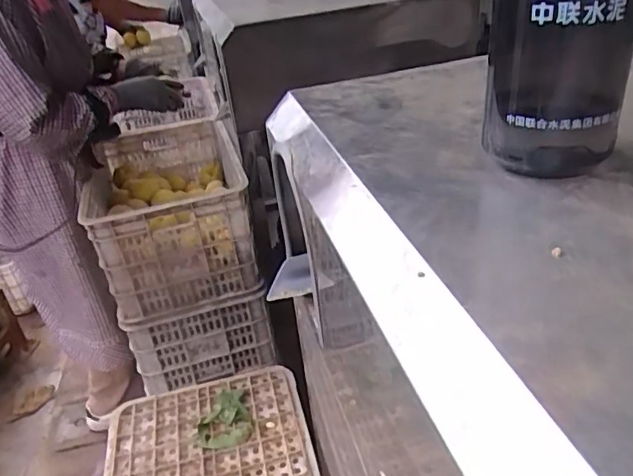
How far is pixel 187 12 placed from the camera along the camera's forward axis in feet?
6.726

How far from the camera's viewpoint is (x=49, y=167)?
3.843 ft

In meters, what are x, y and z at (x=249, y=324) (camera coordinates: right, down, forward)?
(-0.162, 0.211, 1.327)

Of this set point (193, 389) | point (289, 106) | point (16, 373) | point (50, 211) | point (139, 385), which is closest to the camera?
point (289, 106)

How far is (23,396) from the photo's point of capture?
2.015 metres

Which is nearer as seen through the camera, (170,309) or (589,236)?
(589,236)

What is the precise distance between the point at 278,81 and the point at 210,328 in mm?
595

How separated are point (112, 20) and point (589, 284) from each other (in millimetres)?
2335

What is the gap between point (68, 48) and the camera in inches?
43.07

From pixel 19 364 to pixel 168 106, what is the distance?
59.09 inches

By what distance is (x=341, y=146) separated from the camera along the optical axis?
0.524m

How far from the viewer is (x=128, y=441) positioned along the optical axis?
0.963 metres

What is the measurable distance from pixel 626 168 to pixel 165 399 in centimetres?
88.5

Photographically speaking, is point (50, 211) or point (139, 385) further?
point (139, 385)

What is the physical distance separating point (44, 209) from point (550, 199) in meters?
1.128

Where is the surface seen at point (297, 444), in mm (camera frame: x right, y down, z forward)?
(-32, 351, 927)

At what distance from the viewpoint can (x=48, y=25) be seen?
3.486 ft

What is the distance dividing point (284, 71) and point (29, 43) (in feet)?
1.606

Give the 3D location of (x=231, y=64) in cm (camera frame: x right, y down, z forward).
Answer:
(-17.2, -35.3, 110.7)

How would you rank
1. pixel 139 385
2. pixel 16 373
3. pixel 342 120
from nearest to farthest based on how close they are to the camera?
pixel 342 120, pixel 139 385, pixel 16 373

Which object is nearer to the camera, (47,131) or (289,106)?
(289,106)

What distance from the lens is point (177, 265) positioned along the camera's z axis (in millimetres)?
1210

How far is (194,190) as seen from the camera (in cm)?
146.8
